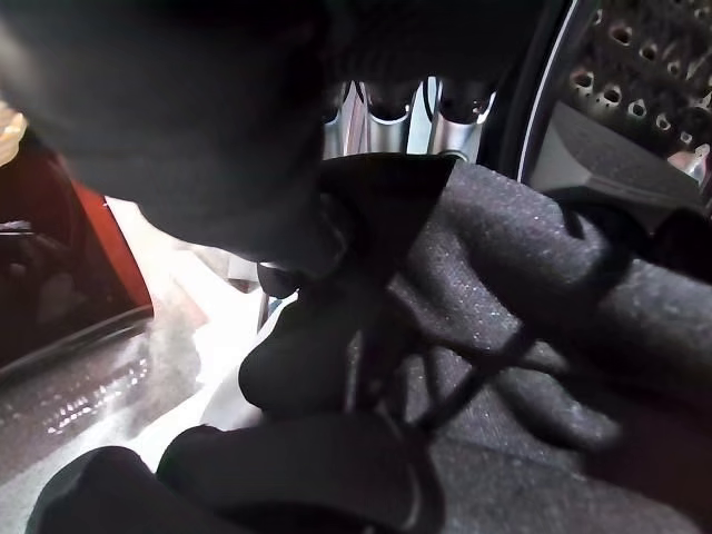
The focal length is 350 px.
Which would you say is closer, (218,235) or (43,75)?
(43,75)

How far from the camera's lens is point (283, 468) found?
0.260ft

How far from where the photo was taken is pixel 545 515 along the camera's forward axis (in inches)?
2.77

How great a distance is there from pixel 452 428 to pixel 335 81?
77 millimetres

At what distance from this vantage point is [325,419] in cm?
8.4

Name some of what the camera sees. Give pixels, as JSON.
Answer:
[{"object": "perforated drum", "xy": [656, 78]}, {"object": "dark grey garment", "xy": [523, 335]}]

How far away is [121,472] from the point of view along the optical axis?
0.088 meters

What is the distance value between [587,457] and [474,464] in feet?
0.077

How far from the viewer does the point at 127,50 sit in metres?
0.042

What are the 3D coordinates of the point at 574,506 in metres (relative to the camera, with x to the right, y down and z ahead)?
(0.048, 0.046, 0.072)

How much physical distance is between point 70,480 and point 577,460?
0.396 ft

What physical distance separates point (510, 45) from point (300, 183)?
0.157 feet

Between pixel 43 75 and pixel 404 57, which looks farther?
pixel 404 57

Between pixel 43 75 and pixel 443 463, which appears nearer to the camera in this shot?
pixel 43 75

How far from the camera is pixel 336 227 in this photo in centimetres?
9.2

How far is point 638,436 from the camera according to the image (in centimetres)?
7.5

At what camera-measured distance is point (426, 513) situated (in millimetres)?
72

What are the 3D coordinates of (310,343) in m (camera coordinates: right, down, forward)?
(-0.007, 0.015, 0.091)
